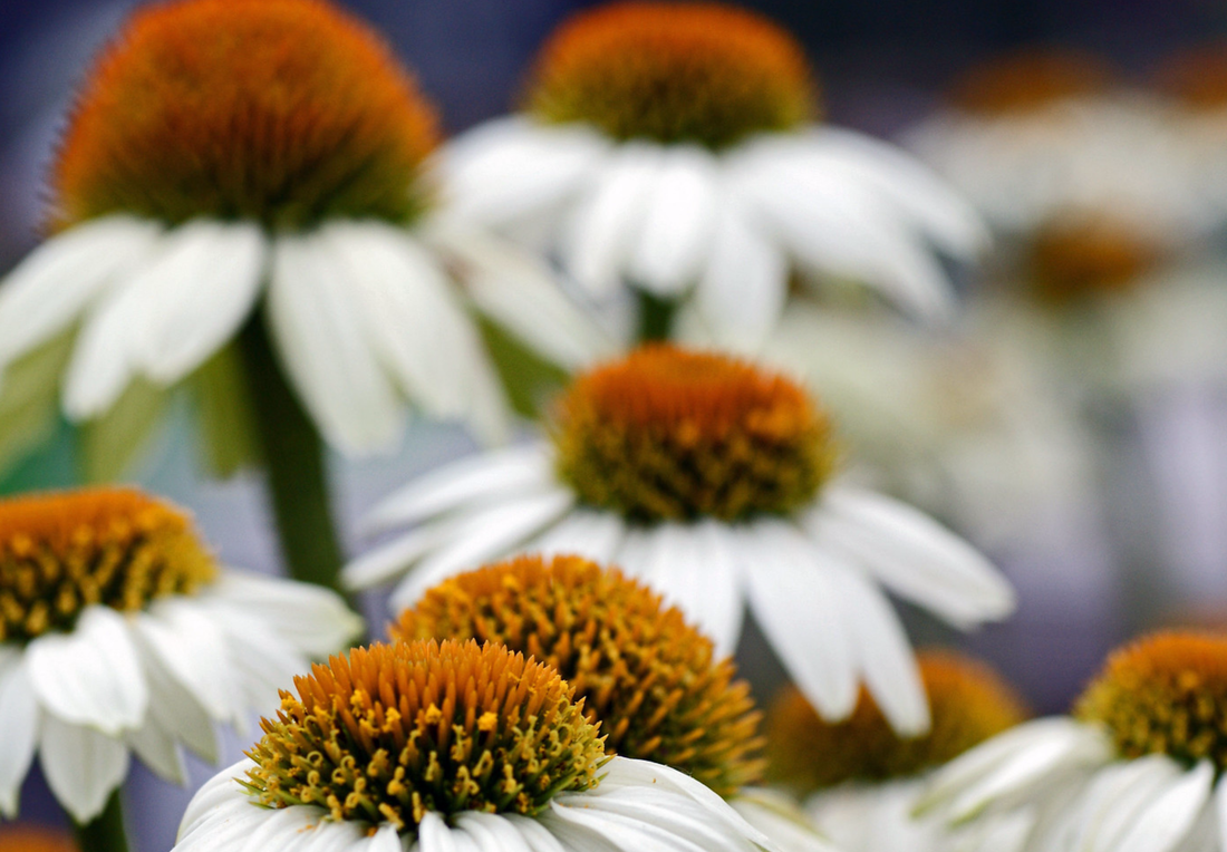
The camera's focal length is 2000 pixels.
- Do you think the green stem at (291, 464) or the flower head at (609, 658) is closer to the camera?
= flower head
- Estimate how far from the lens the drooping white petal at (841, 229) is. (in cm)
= 23.7
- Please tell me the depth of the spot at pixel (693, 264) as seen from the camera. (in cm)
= 22.9
